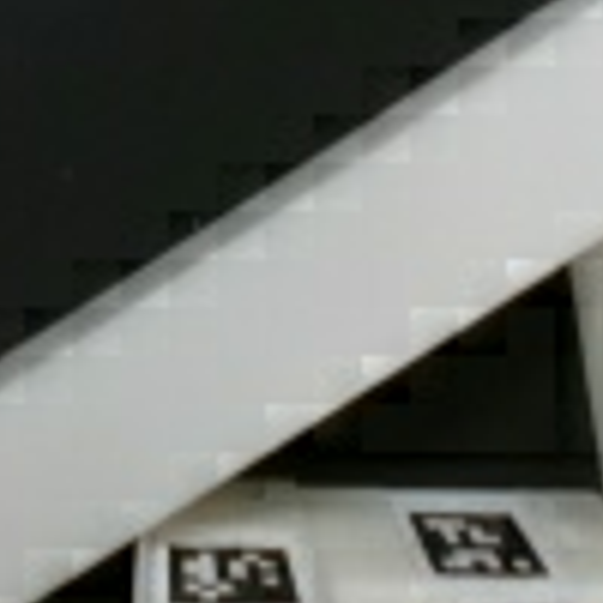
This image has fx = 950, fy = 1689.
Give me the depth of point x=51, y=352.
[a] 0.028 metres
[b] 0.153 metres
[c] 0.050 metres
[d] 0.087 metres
b

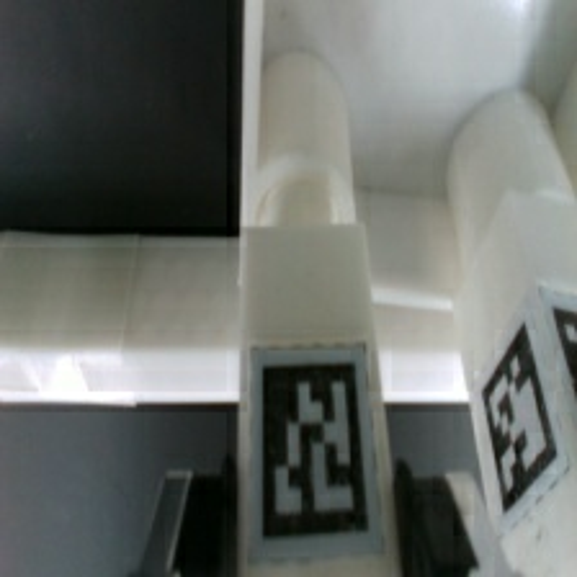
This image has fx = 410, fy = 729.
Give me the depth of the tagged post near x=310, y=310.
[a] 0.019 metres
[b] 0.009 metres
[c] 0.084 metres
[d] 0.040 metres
c

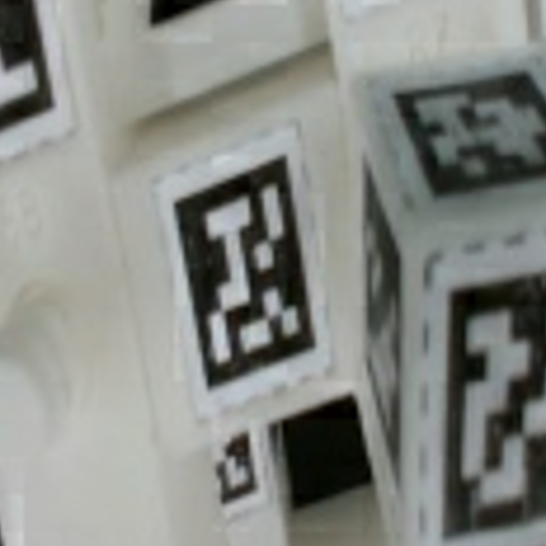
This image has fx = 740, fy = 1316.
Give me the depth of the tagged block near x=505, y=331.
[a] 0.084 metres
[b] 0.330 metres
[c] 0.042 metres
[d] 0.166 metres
a

